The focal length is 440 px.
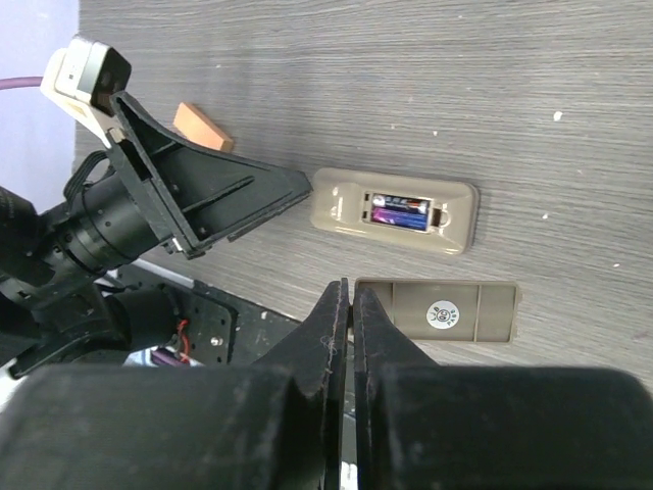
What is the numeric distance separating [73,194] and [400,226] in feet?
0.724

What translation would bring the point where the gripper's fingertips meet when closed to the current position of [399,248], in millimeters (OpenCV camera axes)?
(48, -15, 184)

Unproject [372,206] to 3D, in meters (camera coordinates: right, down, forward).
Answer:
(0.034, -0.028, 0.320)

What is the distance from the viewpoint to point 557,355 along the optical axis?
0.891ft

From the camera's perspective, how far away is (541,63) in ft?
0.869

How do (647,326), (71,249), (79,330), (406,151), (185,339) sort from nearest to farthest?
(647,326) → (71,249) → (406,151) → (79,330) → (185,339)

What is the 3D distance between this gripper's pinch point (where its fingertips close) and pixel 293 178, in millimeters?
152

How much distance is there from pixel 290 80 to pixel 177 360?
0.318 metres

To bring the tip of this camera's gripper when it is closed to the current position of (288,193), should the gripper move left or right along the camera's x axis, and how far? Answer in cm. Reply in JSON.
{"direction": "left", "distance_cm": 3.2}

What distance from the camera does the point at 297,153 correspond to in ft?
1.262

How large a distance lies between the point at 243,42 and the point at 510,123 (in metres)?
0.261

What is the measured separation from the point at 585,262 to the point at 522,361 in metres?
0.077

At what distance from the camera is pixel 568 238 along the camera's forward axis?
26.2 cm

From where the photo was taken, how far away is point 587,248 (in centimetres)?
25.7

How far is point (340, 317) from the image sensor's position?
0.365 feet

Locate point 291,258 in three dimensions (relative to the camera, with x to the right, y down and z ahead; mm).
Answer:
(-30, 12, 398)

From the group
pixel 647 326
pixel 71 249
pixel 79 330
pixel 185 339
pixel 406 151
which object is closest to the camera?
pixel 647 326

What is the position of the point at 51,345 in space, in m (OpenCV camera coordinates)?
(-0.222, 0.082, 0.372)

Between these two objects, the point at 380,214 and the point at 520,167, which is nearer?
the point at 520,167

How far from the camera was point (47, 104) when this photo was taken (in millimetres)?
637

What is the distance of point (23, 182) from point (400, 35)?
0.578 metres

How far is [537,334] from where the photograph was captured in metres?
0.278

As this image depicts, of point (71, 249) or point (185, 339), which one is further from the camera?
point (185, 339)

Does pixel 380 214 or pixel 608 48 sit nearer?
pixel 608 48

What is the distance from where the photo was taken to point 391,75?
0.326 metres

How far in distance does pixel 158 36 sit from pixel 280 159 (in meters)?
0.223

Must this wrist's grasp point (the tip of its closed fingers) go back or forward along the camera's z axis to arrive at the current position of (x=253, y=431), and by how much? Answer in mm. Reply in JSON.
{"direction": "back", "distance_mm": 117}
